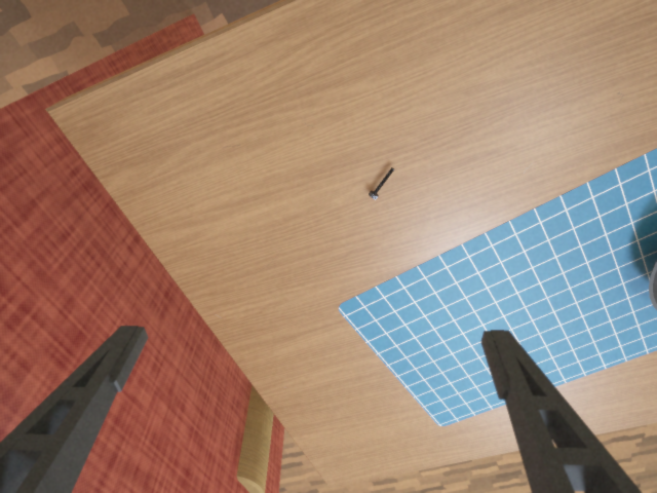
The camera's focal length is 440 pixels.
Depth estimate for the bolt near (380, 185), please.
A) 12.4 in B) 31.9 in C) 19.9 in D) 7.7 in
A)
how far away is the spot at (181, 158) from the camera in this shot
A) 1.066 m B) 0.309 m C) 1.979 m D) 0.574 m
B)
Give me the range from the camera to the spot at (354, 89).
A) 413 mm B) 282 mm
B)
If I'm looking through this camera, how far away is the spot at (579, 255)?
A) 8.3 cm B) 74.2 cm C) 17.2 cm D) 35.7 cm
D)
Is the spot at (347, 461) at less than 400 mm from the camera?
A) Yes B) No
B)
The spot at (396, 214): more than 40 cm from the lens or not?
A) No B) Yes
A)
